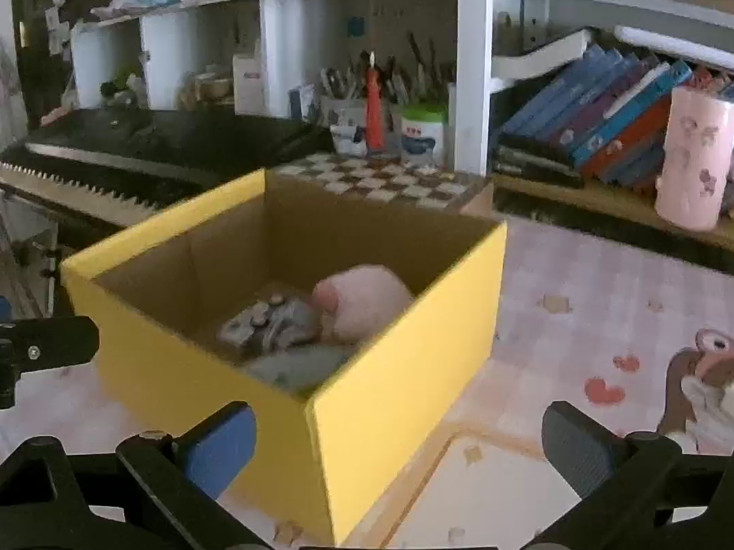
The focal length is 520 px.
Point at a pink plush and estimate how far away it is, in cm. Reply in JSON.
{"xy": [361, 304], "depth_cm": 34.8}
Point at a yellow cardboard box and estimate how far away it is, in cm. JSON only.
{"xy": [409, 379], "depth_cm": 27.7}
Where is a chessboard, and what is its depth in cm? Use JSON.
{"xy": [374, 173], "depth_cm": 65.1}
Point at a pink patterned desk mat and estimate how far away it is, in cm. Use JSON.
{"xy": [587, 324], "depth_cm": 44.8}
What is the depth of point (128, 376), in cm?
30.6
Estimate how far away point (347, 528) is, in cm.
26.4
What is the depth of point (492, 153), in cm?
68.1
